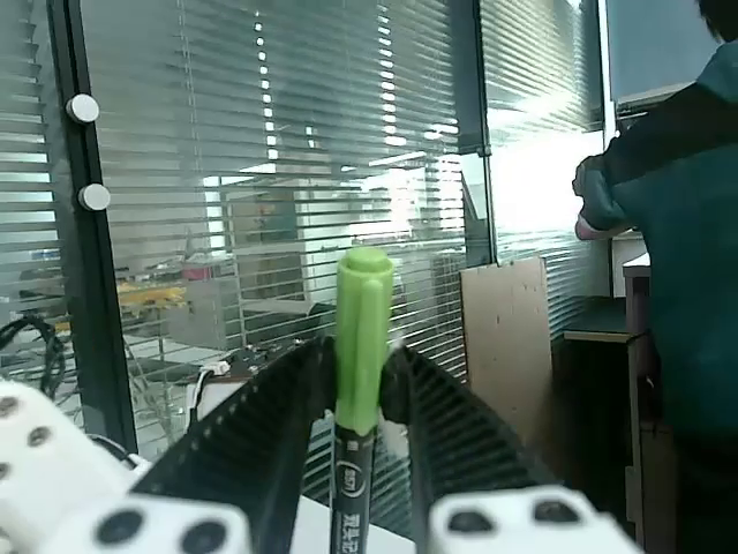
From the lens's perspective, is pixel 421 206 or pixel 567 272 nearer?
pixel 421 206

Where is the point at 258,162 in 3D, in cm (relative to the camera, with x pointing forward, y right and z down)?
(86.4, -20.3, -19.2)

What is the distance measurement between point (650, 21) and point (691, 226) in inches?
48.37

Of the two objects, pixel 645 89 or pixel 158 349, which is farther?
pixel 645 89

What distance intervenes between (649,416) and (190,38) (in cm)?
118.9

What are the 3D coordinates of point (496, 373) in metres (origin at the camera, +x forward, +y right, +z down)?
(1.394, 0.310, 0.257)

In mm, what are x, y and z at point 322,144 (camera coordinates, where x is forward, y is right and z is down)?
(954, -108, -244)

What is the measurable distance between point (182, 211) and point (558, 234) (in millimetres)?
1309

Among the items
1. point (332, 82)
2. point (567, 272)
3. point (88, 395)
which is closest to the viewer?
point (88, 395)

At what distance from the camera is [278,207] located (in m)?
0.90

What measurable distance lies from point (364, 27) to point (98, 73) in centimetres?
54.2

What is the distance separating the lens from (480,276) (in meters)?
1.34

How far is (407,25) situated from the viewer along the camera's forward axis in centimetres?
113.8

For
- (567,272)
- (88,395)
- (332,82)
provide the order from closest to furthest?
(88,395) < (332,82) < (567,272)

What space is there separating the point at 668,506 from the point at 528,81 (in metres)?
1.19

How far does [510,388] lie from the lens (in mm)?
1447

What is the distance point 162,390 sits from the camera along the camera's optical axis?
2.443 ft

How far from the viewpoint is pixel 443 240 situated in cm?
124.4

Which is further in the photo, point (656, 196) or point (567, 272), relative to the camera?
point (567, 272)

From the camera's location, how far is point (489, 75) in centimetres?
140.0

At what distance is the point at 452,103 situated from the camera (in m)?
1.28

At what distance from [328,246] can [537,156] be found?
92.3 cm

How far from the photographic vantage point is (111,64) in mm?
699
